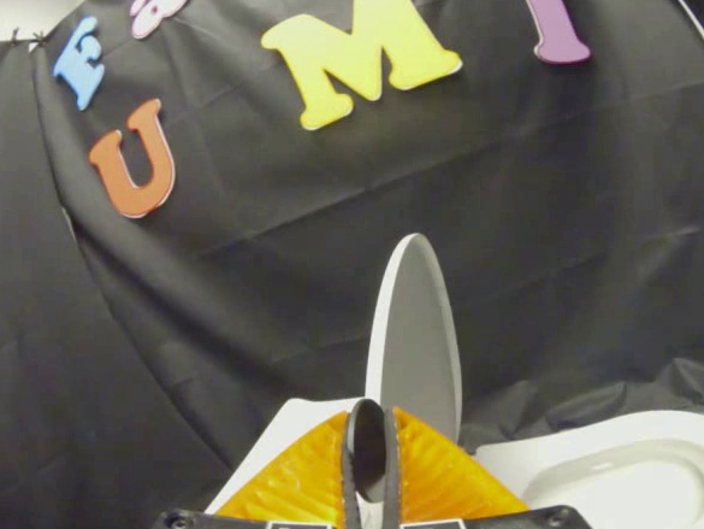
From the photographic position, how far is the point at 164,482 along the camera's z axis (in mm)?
1096

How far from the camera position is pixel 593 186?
789mm

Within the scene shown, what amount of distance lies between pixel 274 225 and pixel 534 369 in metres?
0.868

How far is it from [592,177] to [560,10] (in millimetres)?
498

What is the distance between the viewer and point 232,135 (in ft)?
3.034

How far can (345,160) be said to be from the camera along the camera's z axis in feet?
2.932

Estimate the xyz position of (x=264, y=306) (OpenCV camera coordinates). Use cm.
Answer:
(-25.1, 13.7, 108.3)

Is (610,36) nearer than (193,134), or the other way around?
(610,36)

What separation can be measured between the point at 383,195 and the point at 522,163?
34.5cm

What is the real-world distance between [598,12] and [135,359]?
1837 mm

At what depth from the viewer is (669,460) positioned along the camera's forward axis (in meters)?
0.337

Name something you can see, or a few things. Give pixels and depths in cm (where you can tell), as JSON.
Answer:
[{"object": "booth wall", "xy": [557, 223], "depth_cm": 84.5}, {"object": "open bowl", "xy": [631, 491]}, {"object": "toilet lid", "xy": [414, 338]}]

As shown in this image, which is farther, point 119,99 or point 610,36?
point 119,99

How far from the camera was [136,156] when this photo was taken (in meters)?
0.990

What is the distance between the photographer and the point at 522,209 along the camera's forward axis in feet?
2.796

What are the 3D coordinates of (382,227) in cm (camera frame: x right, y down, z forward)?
(7.2, -10.3, 93.4)

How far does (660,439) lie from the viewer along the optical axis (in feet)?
1.202
